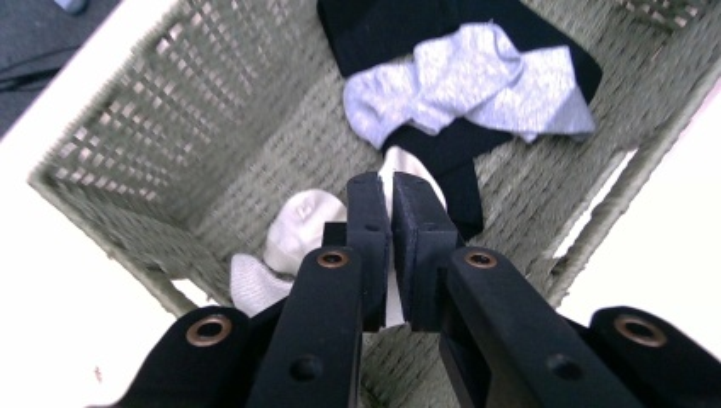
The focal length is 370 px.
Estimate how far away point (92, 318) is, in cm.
31.0
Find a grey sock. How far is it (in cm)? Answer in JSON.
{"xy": [466, 84], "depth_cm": 27.8}
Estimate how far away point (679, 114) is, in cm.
17.6
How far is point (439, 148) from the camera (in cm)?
28.3
